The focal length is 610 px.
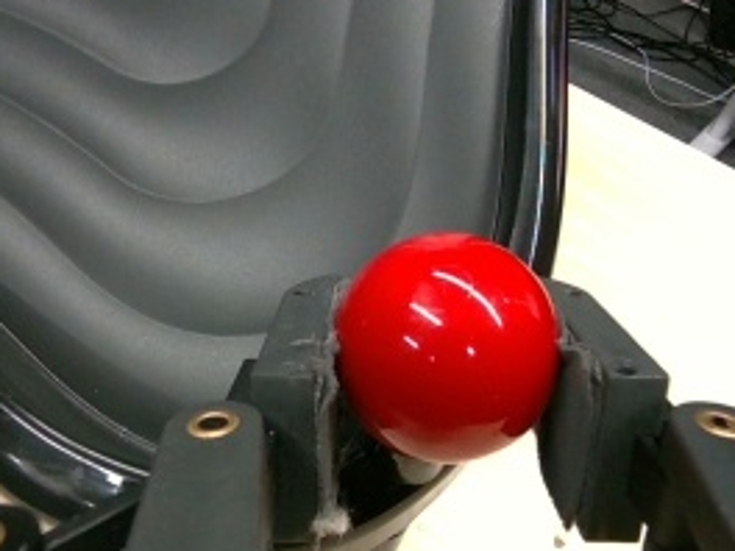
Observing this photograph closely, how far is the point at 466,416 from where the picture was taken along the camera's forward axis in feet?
0.268

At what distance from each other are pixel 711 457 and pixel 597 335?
0.99 inches

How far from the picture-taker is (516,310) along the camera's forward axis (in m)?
0.085

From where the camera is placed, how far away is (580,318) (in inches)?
3.64

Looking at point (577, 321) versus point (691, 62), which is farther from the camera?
point (691, 62)

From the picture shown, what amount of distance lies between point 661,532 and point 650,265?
25.9cm

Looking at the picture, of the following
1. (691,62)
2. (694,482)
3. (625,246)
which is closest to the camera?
(694,482)

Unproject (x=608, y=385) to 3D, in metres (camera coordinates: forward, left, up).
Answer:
(0.075, -0.030, -0.014)

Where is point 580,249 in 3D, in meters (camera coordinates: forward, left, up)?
(0.306, -0.108, 0.013)

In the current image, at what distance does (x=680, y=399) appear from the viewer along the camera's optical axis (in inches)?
9.91

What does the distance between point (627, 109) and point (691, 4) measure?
22.71 inches

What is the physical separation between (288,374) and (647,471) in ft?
0.152

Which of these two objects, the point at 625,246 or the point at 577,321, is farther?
the point at 625,246

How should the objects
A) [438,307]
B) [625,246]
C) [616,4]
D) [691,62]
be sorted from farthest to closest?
[616,4], [691,62], [625,246], [438,307]

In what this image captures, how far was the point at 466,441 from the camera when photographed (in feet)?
0.274

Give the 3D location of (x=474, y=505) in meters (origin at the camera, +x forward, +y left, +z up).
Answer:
(0.212, -0.038, -0.082)

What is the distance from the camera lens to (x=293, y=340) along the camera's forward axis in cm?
8.6

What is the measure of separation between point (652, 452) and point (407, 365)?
0.107ft

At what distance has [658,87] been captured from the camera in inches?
66.17

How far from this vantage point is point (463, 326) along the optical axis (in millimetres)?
82

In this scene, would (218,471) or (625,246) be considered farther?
(625,246)

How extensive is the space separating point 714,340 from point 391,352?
0.248m

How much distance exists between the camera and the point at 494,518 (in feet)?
0.687
